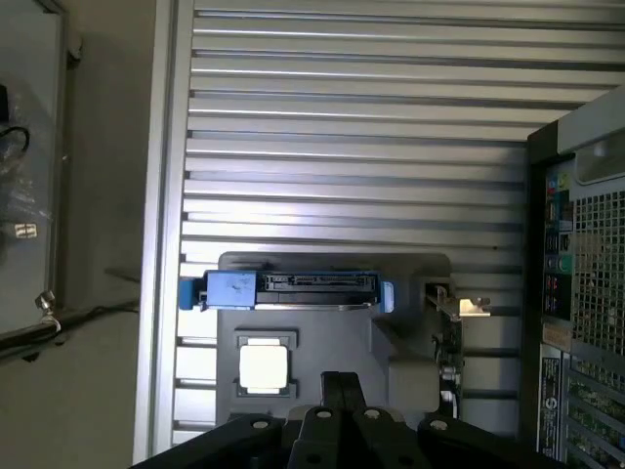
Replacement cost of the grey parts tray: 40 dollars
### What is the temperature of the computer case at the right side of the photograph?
The temperature of the computer case cannot be determined from the photograph.

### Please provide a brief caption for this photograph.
Computer parts on a robotic workbench

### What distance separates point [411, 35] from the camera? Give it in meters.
0.370

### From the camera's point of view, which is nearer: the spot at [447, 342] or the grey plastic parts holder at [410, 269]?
spot at [447, 342]

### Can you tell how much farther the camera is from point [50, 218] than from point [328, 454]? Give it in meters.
0.991

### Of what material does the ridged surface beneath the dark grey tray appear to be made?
Metal, probably aluminium

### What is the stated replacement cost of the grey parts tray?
The stated replacement cost of the grey parts tray is 40 dollars.

